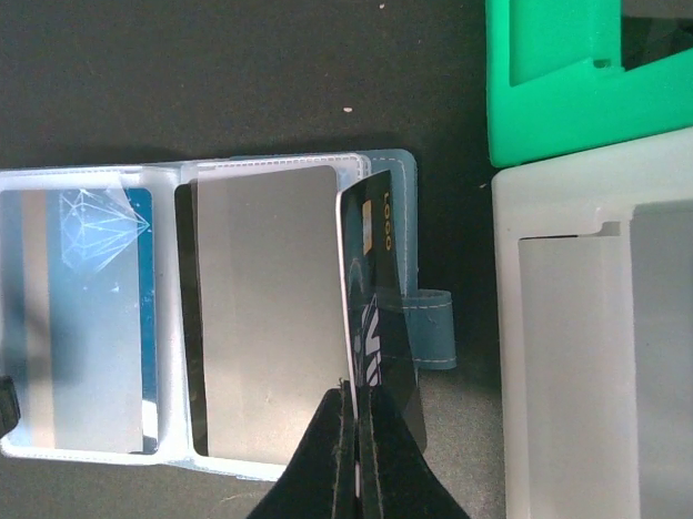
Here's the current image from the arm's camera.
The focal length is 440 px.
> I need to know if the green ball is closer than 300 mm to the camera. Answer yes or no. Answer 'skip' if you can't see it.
skip
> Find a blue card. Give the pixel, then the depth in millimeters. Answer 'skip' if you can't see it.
(x=76, y=325), 140 mm
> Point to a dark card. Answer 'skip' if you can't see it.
(x=271, y=314)
